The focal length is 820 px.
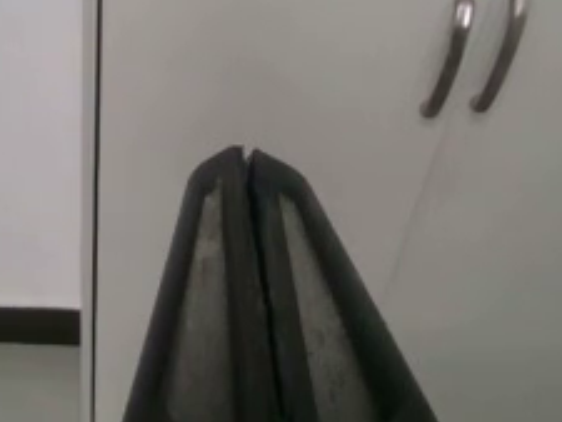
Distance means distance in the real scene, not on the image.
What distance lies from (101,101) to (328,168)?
0.547 ft

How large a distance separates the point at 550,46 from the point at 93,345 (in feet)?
1.356

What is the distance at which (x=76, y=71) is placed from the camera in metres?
0.814

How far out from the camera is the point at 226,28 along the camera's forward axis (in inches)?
19.46

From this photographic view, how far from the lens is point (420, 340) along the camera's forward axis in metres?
0.742

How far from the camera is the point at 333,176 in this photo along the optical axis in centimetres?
58.7

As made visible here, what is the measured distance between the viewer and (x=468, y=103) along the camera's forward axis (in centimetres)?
56.9

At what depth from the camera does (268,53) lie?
512mm

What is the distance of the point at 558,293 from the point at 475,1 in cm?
31.2

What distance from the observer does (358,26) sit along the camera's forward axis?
1.673ft

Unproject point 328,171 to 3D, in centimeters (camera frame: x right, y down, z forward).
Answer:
(3.0, -2.8, 58.3)

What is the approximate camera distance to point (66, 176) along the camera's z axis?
898mm

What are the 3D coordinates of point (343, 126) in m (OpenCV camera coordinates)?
(0.039, -0.057, 0.560)

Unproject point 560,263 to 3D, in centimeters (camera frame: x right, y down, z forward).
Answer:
(22.2, 4.2, 69.8)

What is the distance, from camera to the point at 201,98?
1.721ft
